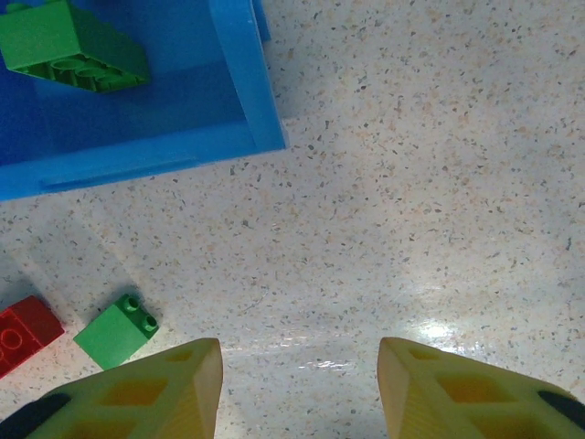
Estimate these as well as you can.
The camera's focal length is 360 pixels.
(1) A mislabeled point sits on the red lego located at (29, 326) although it was supposed to mark the green brick located at (124, 326). Is the mistake an offset to the right or left?
A. left
B. right
Solution: A
(2) Should the operator aim the camera further left or right to push the green brick located at (124, 326) out of the frame sooner?
A. left
B. right
Solution: B
